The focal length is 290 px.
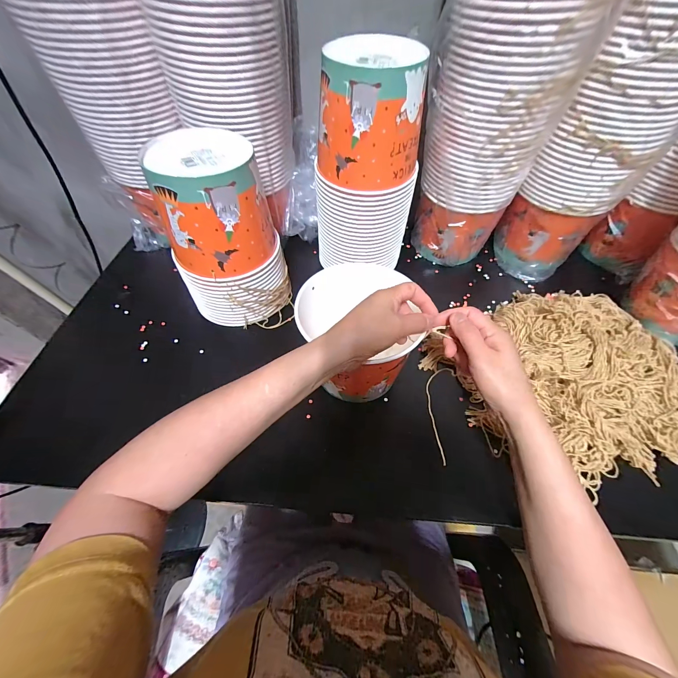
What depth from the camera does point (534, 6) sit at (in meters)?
0.306

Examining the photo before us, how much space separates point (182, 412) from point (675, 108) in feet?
2.183

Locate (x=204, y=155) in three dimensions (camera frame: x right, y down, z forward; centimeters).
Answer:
(-17.0, -23.3, 36.1)

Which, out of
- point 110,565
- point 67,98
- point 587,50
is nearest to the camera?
point 110,565

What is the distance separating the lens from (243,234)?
0.377 metres

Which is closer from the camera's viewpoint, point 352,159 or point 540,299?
point 352,159

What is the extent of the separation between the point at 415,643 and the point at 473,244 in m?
0.556

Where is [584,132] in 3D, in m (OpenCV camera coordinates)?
(0.342, -0.288, 0.398)

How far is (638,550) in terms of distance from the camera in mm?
917

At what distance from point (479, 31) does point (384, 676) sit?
631 millimetres

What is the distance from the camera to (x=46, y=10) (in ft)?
1.058

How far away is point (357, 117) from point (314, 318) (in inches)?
10.11

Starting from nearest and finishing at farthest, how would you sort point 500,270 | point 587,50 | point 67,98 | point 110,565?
point 110,565, point 587,50, point 67,98, point 500,270

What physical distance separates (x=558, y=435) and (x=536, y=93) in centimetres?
41.8

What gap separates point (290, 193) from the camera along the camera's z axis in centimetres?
53.8

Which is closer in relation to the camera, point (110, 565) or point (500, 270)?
point (110, 565)

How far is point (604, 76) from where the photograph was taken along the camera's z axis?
0.355 meters

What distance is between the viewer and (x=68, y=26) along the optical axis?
1.106 feet

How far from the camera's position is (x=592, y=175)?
42.4 centimetres

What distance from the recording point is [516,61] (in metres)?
0.334

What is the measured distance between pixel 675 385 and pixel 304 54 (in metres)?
0.737

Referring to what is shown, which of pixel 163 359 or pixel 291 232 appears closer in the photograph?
pixel 163 359

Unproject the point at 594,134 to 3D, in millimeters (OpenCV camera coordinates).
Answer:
(353, -282, 394)
